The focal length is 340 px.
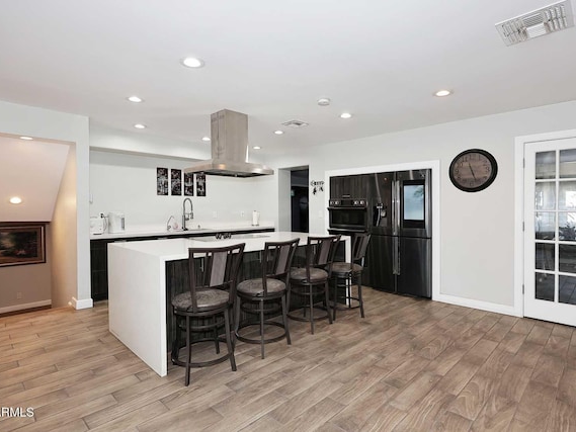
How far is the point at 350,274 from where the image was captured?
3.85 meters

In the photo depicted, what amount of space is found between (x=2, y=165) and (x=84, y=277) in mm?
1978

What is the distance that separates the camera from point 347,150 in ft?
19.0

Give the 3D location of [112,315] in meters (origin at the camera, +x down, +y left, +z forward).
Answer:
(1.00, 1.77, 3.38)

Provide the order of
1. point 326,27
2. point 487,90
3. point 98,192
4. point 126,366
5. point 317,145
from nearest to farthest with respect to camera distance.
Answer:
point 326,27
point 126,366
point 487,90
point 98,192
point 317,145

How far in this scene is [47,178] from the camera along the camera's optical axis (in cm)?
495

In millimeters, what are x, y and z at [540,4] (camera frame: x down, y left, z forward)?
(-1230, -1465, 1970)

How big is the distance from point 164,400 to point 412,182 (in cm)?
412

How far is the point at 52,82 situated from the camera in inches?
121

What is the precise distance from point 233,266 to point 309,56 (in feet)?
5.71

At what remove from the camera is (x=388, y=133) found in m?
5.20

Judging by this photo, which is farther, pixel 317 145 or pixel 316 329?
pixel 317 145

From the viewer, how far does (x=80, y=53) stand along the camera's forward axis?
2.52 m

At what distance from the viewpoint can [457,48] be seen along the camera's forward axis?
2476 millimetres

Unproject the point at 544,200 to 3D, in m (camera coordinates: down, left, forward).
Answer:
(-0.18, -2.95, 3.91)

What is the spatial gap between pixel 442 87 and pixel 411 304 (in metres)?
2.78

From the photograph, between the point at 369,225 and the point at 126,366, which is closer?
the point at 126,366

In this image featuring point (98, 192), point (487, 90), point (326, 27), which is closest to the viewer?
point (326, 27)

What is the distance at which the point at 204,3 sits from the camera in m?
1.94

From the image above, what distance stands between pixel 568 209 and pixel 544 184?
1.20 feet

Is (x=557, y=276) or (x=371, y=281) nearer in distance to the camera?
(x=557, y=276)

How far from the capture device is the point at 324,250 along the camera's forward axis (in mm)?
3624

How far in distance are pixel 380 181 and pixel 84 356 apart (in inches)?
170
